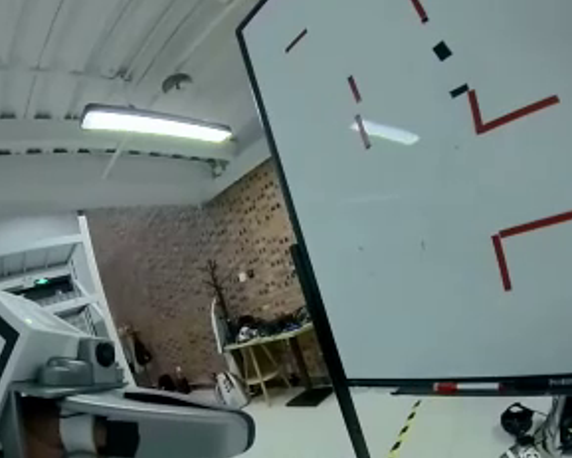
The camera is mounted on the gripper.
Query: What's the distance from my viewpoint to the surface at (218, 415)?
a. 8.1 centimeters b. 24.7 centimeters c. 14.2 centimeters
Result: c
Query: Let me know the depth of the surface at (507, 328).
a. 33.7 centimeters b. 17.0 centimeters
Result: a
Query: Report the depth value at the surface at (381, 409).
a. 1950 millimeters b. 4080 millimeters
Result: a
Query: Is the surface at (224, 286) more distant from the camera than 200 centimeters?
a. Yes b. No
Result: a
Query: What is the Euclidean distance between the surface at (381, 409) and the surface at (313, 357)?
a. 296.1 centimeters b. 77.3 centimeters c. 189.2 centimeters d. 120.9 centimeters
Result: d
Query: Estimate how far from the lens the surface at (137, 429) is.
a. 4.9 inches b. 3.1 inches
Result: a
